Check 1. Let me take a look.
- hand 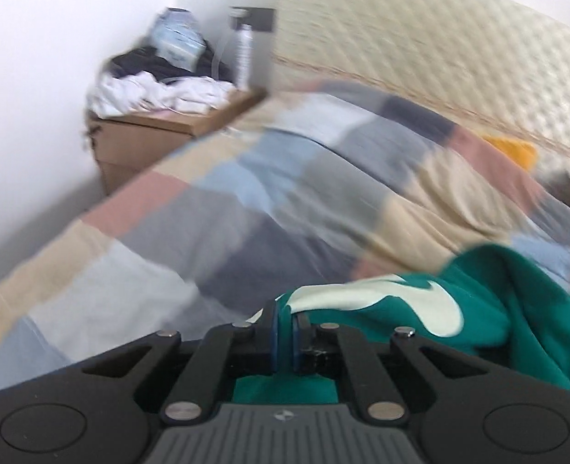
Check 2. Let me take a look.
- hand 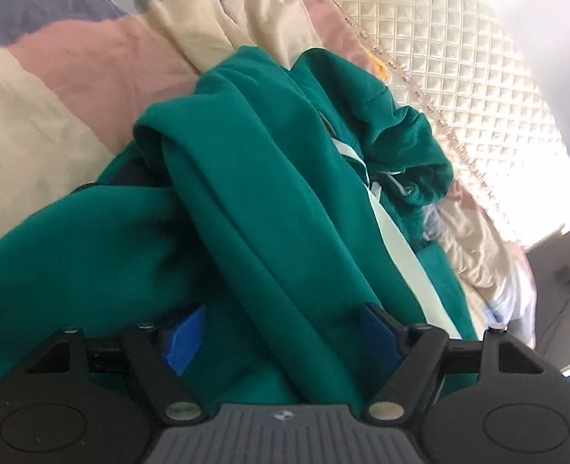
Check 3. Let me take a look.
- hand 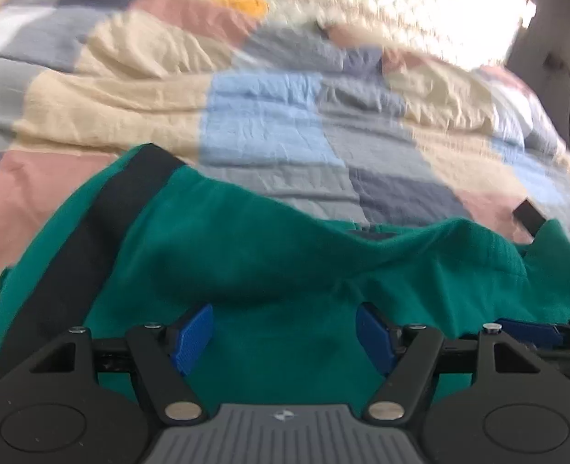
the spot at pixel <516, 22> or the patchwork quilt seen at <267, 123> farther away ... The spot at pixel <516, 22>
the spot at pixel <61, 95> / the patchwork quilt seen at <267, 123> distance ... 27.5 cm
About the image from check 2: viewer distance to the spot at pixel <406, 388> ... 6.7 cm
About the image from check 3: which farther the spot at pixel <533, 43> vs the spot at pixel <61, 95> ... The spot at pixel <533, 43>
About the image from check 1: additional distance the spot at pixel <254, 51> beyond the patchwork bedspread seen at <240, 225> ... 51.7 cm
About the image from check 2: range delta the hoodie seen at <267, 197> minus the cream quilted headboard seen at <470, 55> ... -62.6 cm
